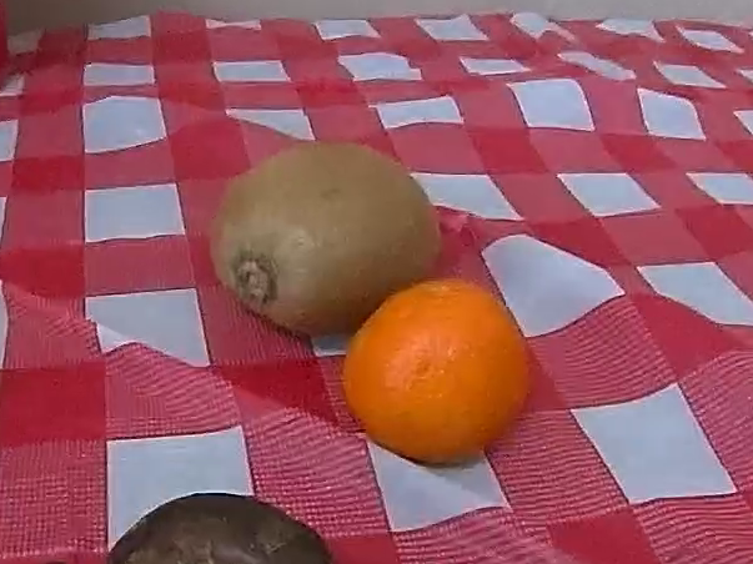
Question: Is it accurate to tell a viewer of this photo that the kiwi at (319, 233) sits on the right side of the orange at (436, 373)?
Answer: no

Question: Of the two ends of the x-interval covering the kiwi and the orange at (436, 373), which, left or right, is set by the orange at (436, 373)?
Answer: right

